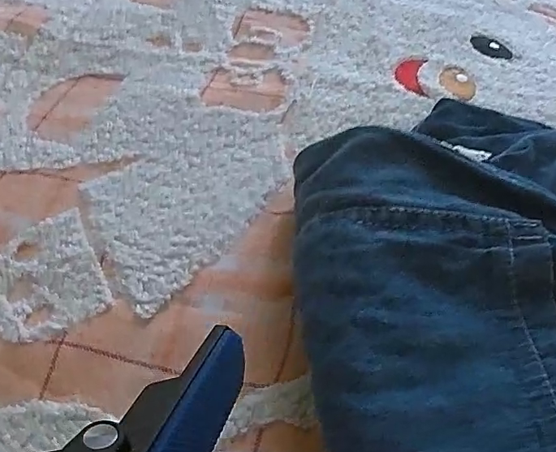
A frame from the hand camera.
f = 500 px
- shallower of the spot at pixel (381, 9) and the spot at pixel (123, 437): The spot at pixel (123, 437)
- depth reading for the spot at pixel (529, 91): 11.0 inches
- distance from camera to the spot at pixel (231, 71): 10.7 inches
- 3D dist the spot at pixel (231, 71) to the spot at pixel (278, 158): 2.8 inches
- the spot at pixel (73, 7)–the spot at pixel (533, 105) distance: 12.3 inches
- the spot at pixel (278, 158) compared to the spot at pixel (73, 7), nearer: The spot at pixel (278, 158)
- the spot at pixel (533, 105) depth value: 10.6 inches
